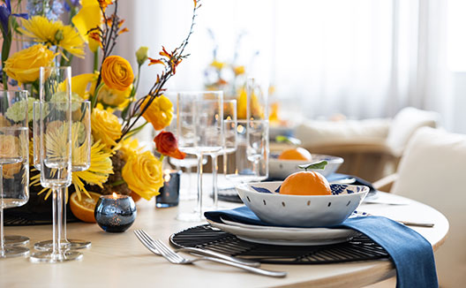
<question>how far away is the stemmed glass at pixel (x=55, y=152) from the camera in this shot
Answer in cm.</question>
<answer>In this image, the depth of the stemmed glass at pixel (x=55, y=152) is roughly 136.7 cm.</answer>
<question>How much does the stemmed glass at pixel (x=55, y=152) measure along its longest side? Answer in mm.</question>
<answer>End to end, the stemmed glass at pixel (x=55, y=152) spans about 291 mm.</answer>
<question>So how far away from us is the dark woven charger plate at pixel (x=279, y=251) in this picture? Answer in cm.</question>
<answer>The z-distance from the camera to the dark woven charger plate at pixel (x=279, y=251) is 140.8 cm.</answer>
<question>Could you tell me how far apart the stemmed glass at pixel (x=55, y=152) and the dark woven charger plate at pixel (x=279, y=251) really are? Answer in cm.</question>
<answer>The actual distance between the stemmed glass at pixel (x=55, y=152) and the dark woven charger plate at pixel (x=279, y=251) is close to 37.2 cm.</answer>
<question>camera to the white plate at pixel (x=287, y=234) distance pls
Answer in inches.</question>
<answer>The camera sees the white plate at pixel (x=287, y=234) at a depth of 55.5 in.</answer>
